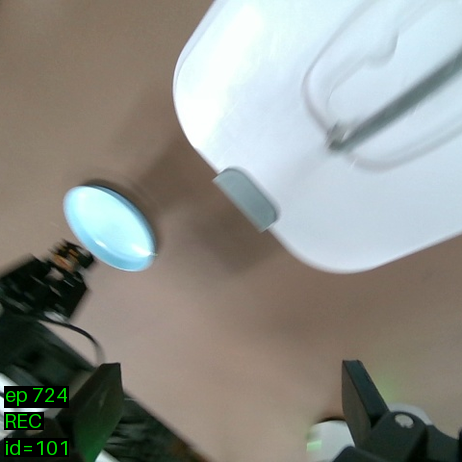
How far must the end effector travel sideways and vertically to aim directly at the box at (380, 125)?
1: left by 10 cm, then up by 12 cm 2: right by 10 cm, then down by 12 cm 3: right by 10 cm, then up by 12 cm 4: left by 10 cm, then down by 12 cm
3

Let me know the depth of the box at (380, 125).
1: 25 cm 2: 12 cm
1

